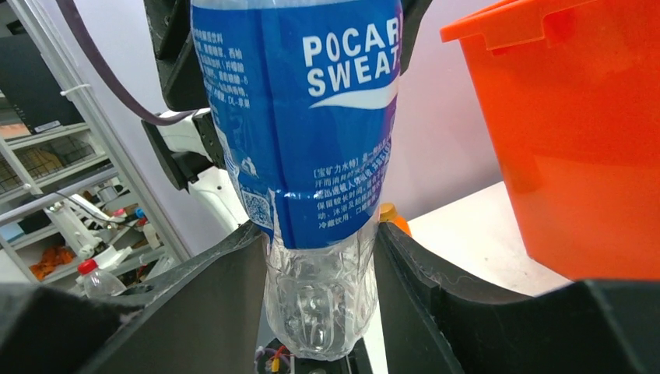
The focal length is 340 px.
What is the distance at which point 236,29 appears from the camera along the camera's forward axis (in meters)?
0.075

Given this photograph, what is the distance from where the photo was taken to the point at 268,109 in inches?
3.23

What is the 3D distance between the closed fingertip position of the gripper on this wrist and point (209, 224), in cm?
68.0

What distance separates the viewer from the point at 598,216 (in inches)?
14.85

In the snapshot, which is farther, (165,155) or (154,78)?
(154,78)

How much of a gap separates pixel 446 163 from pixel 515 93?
41.3 centimetres

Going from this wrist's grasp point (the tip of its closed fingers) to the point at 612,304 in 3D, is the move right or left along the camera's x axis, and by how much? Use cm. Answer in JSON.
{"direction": "right", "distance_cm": 3.1}

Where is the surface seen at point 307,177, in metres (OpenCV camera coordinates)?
(-0.006, -0.003, 0.099)

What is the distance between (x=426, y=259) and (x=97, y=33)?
77.2cm

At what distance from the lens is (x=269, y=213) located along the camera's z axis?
0.356 ft

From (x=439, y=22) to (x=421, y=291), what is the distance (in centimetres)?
75.8

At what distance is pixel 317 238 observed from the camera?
11.3 centimetres

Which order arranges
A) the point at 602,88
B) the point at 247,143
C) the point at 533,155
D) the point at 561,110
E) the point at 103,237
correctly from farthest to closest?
the point at 103,237, the point at 533,155, the point at 561,110, the point at 602,88, the point at 247,143

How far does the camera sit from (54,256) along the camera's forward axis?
7.533 feet

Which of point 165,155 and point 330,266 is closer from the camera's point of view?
point 330,266

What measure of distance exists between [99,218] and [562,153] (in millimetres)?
1261

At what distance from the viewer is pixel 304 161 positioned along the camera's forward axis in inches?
3.74

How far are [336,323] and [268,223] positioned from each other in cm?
5.6

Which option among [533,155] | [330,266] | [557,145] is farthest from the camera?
[533,155]

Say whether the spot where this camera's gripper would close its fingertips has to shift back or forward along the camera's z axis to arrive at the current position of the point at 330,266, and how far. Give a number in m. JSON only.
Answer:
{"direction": "back", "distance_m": 0.025}

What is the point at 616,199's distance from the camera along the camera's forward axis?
347mm

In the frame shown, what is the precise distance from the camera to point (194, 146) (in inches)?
16.65

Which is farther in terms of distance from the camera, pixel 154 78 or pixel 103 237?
pixel 103 237

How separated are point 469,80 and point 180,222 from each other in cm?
72.1

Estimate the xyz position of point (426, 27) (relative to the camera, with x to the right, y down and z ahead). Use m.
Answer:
(0.206, -0.332, 0.702)

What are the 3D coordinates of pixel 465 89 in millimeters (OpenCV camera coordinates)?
(310, -216, 753)

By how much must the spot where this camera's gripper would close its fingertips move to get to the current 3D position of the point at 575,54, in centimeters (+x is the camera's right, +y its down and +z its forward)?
(23.0, -13.9, 15.6)
